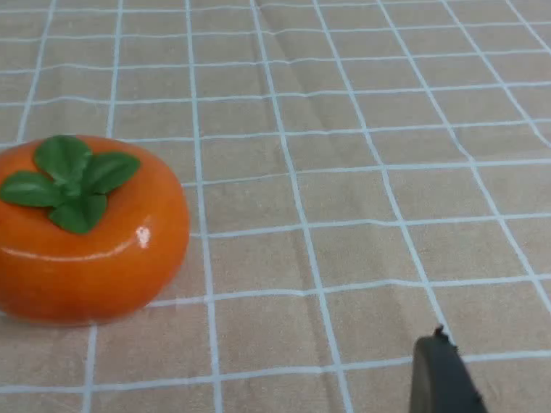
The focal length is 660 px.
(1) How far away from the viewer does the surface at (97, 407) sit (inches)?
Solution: ~9.3 in
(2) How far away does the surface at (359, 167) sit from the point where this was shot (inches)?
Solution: ~13.7 in
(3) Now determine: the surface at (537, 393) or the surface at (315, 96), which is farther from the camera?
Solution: the surface at (315, 96)
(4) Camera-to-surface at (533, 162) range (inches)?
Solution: ~14.0 in
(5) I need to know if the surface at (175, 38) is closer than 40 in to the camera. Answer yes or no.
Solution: yes
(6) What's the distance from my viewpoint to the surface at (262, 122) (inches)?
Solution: ~14.8 in
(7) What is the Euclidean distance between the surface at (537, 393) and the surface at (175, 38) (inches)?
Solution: ~12.5 in
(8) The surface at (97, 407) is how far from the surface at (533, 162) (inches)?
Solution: ~10.0 in
